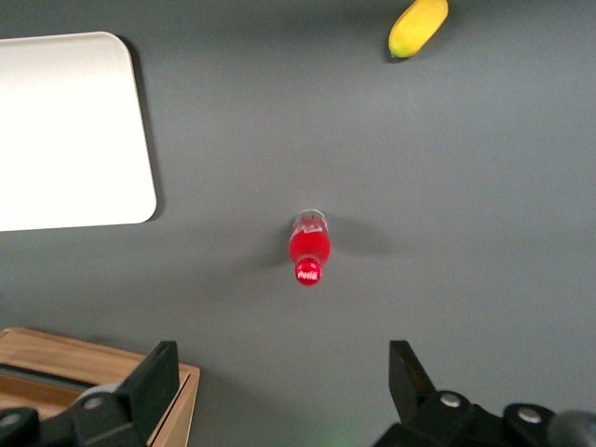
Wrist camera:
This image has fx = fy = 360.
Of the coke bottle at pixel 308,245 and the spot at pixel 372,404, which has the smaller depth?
the coke bottle at pixel 308,245

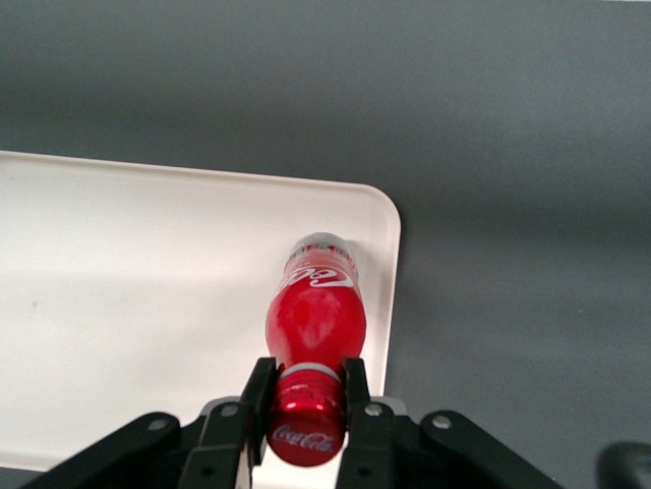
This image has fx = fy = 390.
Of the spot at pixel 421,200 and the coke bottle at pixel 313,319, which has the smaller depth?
the coke bottle at pixel 313,319

